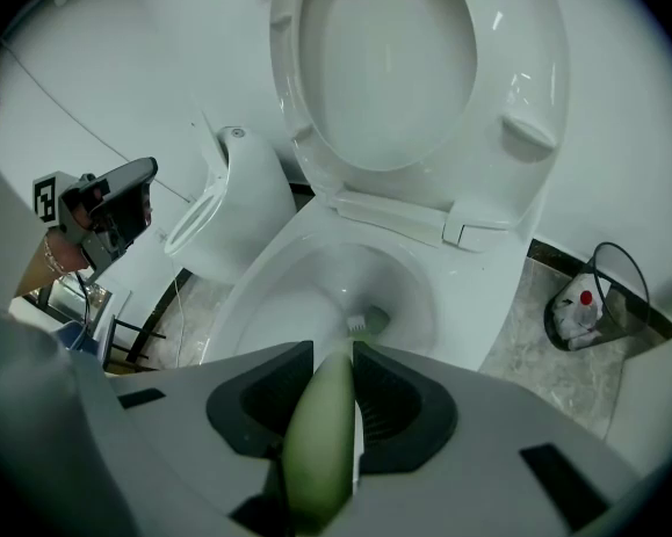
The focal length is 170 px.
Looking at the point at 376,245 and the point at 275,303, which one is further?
the point at 275,303

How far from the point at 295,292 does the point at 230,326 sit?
133 millimetres

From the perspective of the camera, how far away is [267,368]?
0.071 meters

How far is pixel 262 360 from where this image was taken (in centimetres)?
7.7

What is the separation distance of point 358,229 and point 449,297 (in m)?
0.169

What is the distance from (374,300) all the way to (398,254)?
0.680 ft

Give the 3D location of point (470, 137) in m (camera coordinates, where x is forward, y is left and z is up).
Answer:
(0.105, -0.116, 0.110)

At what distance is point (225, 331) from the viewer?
0.267 meters

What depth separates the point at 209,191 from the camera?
28.10 inches

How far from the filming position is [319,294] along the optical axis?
0.355 m

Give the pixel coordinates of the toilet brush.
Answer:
(323, 436)

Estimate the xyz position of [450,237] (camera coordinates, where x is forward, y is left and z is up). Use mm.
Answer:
(181, -134, 35)

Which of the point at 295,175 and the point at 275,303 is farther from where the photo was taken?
the point at 295,175

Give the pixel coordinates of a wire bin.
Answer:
(593, 303)

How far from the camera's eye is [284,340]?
0.334 meters

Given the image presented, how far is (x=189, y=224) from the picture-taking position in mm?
684

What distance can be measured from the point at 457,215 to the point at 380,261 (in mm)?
190

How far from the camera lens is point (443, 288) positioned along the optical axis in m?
0.181

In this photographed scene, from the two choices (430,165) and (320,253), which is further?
(320,253)
